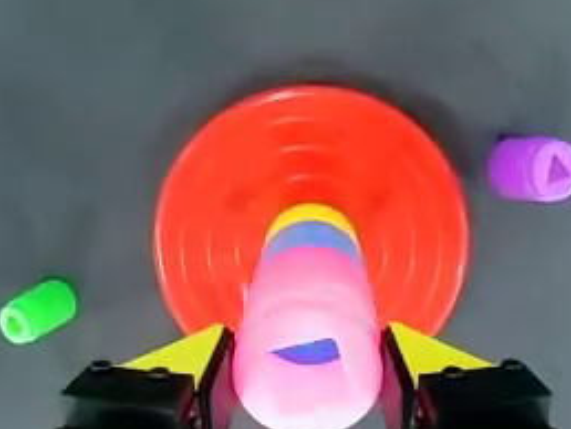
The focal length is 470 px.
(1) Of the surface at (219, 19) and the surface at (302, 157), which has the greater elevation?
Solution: It's the surface at (302, 157).
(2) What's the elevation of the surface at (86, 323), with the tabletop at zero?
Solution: It's 0.000 m up.
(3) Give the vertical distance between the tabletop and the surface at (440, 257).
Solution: It's 0.021 m up.
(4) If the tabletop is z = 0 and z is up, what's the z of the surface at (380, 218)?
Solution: Its height is 0.022 m.
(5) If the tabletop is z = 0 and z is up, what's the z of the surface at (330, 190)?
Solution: It's 0.023 m up.
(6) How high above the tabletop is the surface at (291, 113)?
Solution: It's 0.021 m up.
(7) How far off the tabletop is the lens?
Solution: The camera is at 0.257 m.
